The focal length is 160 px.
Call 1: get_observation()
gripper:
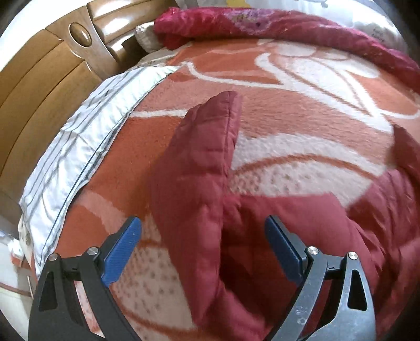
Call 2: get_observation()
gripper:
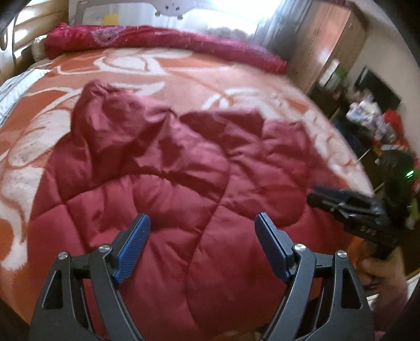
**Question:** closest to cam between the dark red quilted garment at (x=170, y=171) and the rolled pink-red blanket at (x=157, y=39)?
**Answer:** Looking at the dark red quilted garment at (x=170, y=171) and the rolled pink-red blanket at (x=157, y=39), the camera sits closer to the dark red quilted garment.

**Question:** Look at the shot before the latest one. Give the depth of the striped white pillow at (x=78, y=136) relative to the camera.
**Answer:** Relative to the camera, the striped white pillow at (x=78, y=136) sits at a depth of 342 mm.

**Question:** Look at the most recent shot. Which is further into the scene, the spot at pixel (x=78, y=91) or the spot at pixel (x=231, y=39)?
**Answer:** Out of the spot at pixel (x=78, y=91) and the spot at pixel (x=231, y=39), the one further from the camera is the spot at pixel (x=231, y=39).

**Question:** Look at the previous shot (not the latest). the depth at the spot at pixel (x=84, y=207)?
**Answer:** Measured from the camera, the spot at pixel (x=84, y=207) is 277 mm away.

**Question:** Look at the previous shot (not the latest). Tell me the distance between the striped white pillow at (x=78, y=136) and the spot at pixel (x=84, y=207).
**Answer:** The striped white pillow at (x=78, y=136) and the spot at pixel (x=84, y=207) sit about 203 mm from each other.

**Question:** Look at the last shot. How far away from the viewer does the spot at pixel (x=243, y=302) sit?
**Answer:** The distance between the camera and the spot at pixel (x=243, y=302) comes out to 97 mm.

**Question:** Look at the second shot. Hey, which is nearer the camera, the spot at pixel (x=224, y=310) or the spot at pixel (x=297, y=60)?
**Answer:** Between the spot at pixel (x=224, y=310) and the spot at pixel (x=297, y=60), the one closer to the camera is the spot at pixel (x=224, y=310).

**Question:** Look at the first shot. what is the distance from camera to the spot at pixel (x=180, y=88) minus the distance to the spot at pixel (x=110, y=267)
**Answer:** Behind the spot at pixel (x=110, y=267), at a greater camera distance, sits the spot at pixel (x=180, y=88), by 319 mm.

